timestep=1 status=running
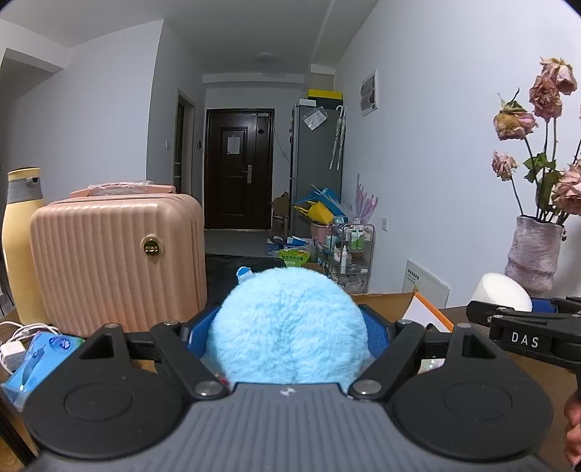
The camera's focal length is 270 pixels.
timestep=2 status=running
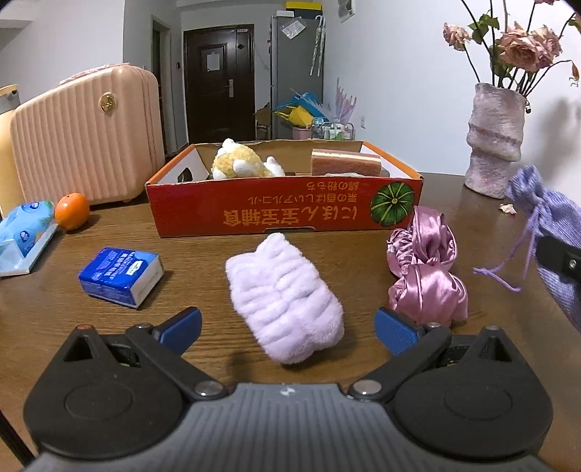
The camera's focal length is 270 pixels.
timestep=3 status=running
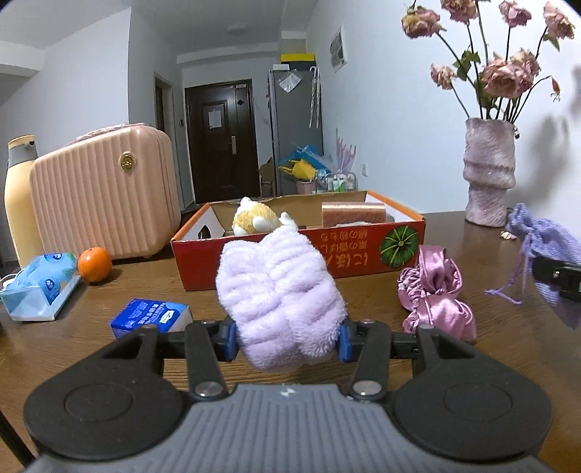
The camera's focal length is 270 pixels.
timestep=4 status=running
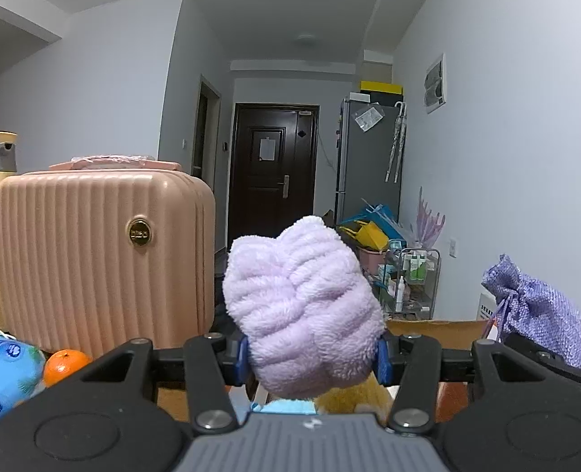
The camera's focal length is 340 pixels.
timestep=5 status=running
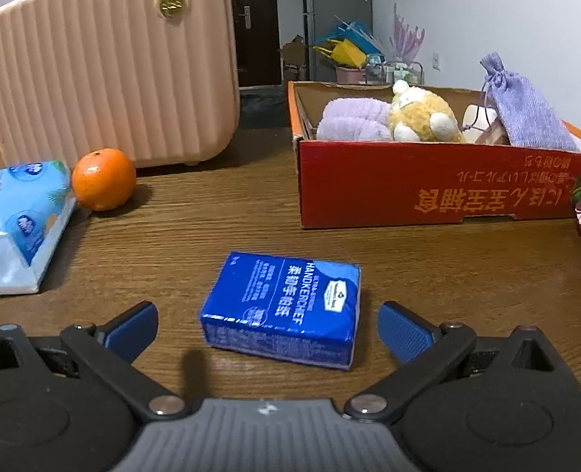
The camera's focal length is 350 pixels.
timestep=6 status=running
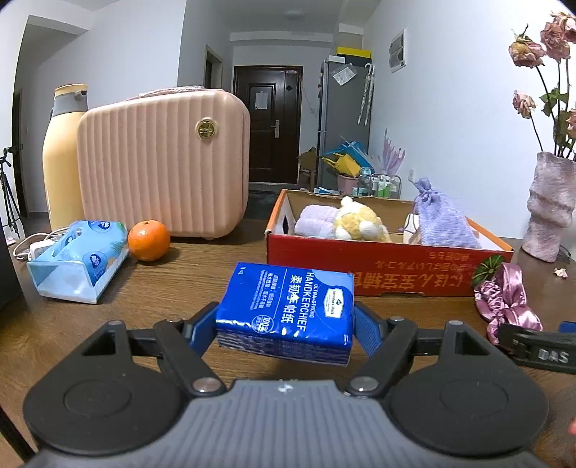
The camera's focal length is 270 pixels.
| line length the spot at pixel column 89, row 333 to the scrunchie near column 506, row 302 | 0.4m |
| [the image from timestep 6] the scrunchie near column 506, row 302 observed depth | 0.2m |
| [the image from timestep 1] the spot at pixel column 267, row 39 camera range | 2.6m |
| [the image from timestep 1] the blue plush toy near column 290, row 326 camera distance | 0.1m |
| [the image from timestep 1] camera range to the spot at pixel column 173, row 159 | 3.0m |
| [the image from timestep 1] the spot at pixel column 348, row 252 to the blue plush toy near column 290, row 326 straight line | 1.9m |
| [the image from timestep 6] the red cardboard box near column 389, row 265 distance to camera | 0.3m |
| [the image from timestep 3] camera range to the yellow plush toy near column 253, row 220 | 0.3m |
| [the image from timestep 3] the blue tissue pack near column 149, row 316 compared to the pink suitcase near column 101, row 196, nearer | the blue tissue pack |
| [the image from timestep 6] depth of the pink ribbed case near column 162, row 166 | 0.4m |
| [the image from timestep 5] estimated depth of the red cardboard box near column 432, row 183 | 0.2m |
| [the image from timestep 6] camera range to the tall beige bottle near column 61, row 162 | 0.4m |
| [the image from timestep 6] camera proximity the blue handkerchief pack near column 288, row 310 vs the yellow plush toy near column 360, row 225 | the blue handkerchief pack |
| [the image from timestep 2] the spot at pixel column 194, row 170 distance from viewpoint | 0.4m |
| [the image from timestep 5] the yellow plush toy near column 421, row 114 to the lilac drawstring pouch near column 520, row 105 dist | 0.1m |
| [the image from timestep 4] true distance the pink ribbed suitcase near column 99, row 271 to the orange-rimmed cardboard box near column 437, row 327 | 0.4m |
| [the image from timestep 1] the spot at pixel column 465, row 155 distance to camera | 0.9m |
